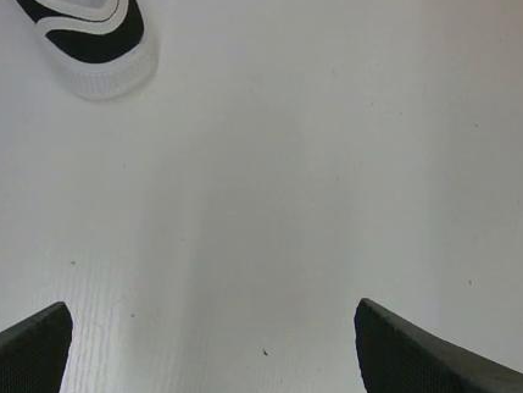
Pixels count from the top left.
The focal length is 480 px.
> What lateral offset separates the shoe from the gripper's fingertips?
Left 7.6 centimeters.
> Forward distance along the tool axis, fingertips to the shoe?
22.7 centimeters.
